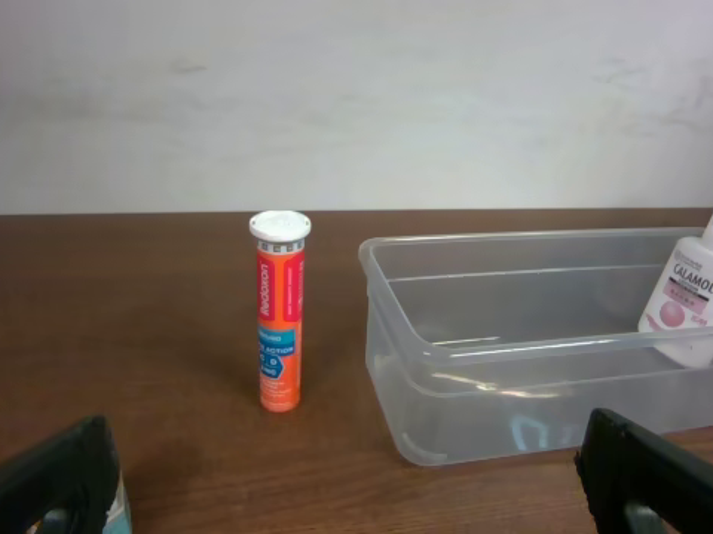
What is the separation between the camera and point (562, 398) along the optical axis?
11.25 inches

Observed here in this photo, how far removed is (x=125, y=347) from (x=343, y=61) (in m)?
0.394

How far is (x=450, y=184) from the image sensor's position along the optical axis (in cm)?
66.6

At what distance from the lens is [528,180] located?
27.05 inches

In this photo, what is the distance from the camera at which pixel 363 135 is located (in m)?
0.608

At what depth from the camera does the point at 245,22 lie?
52.2 centimetres

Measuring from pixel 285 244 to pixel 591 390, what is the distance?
20.1 centimetres

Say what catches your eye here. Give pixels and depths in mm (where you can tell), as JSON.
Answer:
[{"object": "clear container", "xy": [471, 373]}, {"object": "white pump bottle", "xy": [701, 298], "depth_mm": 375}, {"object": "orange tube", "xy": [280, 313], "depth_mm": 291}]

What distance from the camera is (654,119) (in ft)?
2.241

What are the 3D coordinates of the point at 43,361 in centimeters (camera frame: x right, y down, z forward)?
(-23.2, 7.0, 35.4)

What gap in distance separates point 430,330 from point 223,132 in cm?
35.3

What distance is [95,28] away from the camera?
0.496 m

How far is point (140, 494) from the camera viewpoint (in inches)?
10.54

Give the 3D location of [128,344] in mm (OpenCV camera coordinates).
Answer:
(-180, 62, 378)

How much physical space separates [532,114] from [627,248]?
1.014 ft

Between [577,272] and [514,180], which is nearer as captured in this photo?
[577,272]

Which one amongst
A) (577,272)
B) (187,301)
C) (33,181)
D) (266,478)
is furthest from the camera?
(33,181)

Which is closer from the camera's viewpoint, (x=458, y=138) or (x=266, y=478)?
(x=266, y=478)
